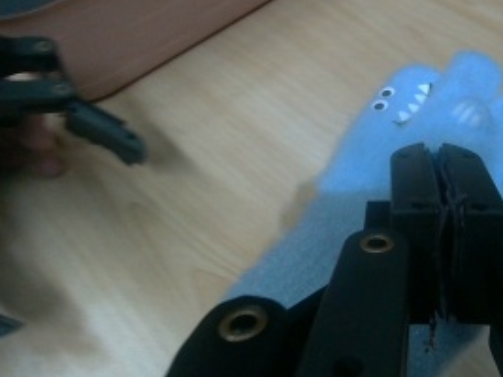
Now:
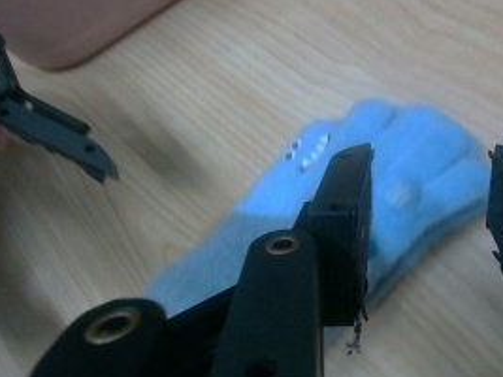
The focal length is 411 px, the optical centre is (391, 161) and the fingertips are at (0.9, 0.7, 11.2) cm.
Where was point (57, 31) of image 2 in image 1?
[92, 68]
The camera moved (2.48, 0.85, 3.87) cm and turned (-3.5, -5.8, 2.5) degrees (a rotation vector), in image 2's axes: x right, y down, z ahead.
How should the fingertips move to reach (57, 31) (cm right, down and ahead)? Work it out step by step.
In image 1: (92, 68)
Lens distortion: small
With the camera's turn undone = (92, 68) rotated by (3.5, 5.8, -2.5) degrees = (144, 60)
Disparity in x = 144 − 57 = 87 px
Pixels from centre = 144 − 391 = -247 px
Depth = (focal length × move right − pixels from centre × move ahead) / disparity = (411 × 2.48 − (-247) × 3.87) / 87 = (1019.28 − (-955.89)) / 87 = 1975.17 / 87 = 22.7 cm
Right of the camera ≈ -18.6 cm
Down from the camera ≈ -7.3 cm
From the fingertips = (right, down, depth) − fingertips = (-18.6, -7.3, 22.7) − (0.9, 0.7, 11.2) = (-19.5, -8.0, 11.5) cm
Between the fingers? no
